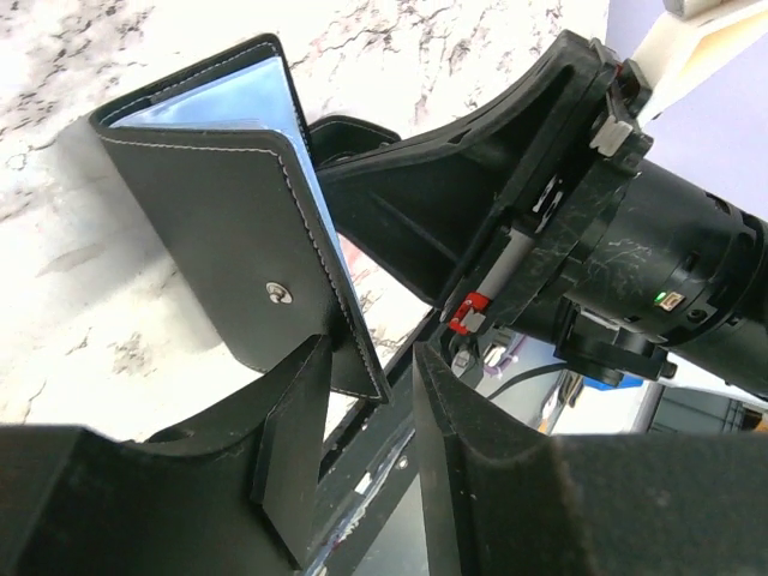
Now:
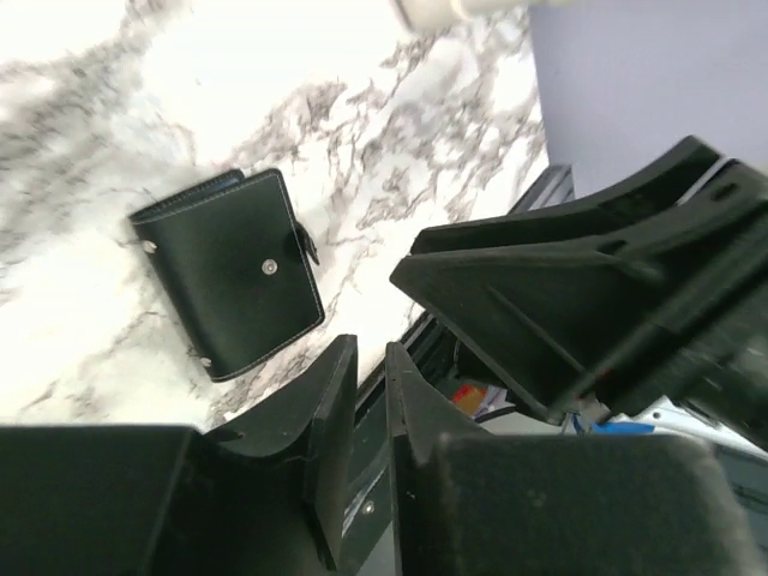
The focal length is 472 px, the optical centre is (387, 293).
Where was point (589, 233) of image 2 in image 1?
moved
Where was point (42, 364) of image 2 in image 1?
[77, 300]
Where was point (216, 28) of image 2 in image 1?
out of view
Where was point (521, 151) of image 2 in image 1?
hidden
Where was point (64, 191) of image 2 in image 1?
[111, 43]
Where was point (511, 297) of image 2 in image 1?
moved
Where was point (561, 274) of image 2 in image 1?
moved
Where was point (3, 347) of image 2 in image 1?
[24, 274]
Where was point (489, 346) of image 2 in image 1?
moved
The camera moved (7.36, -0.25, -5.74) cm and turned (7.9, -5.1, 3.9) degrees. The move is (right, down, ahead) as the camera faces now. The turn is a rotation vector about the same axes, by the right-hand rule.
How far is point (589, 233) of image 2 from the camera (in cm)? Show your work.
In image 1: it moved, so can't triangulate
Depth by eye ≈ 19.0 cm
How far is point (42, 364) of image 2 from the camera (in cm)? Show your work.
In image 1: (77, 300)
Lens distortion: small
With the camera's turn undone = (77, 300) rotated by (-7.9, 5.1, -3.9) degrees = (133, 383)
Parallax in x = 133 - 42 = 91 px
Pixels from centre = 133 - 387 = -254 px
Depth = (focal length × move right - pixels from centre × move ahead) / parallax = (472 × 7.36 - (-254) × (-5.74)) / 91 = (3473.92 - 1457.96) / 91 = 2015.96 / 91 = 22.2 cm
